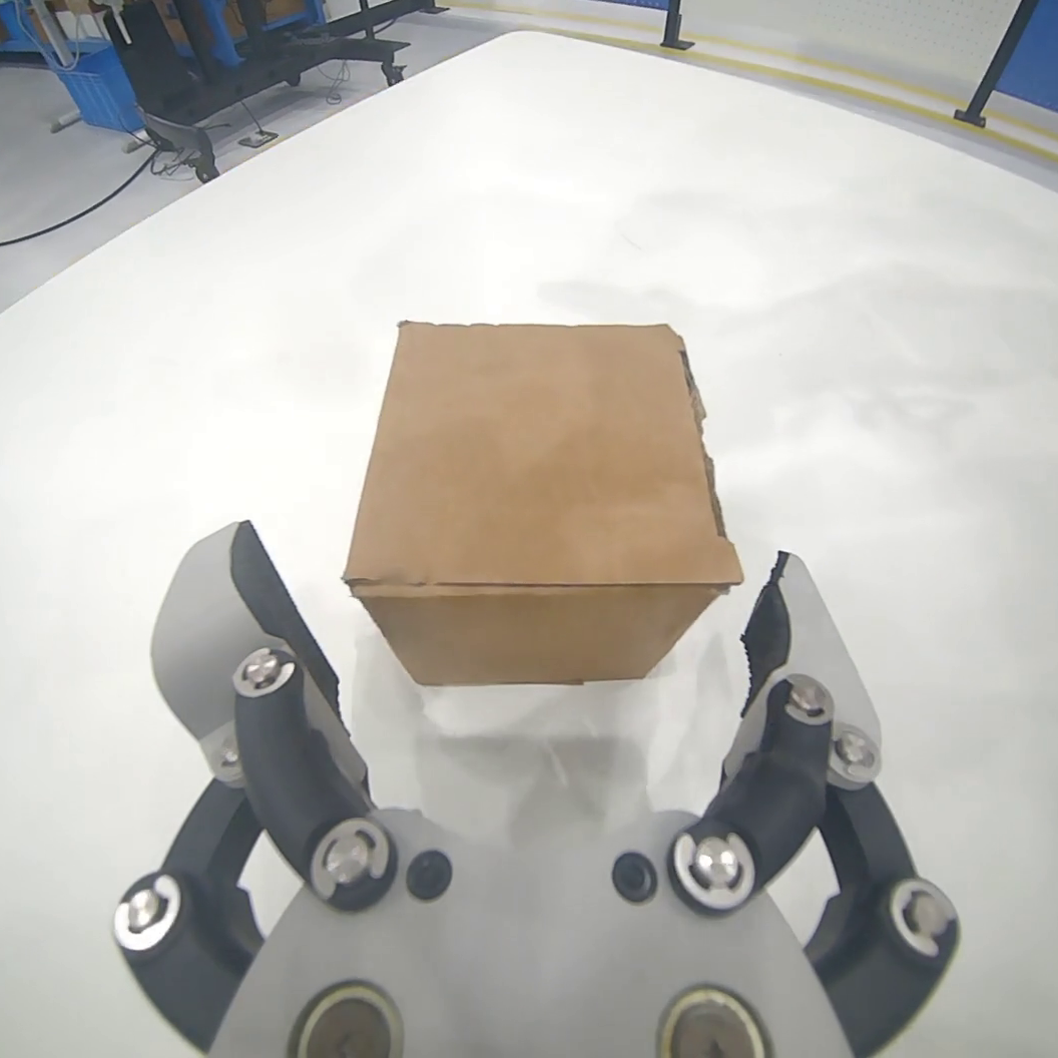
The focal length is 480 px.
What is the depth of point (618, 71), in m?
0.452
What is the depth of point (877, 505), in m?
0.206
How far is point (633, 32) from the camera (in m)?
2.343
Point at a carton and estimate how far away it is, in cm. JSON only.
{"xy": [536, 473], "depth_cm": 10.7}
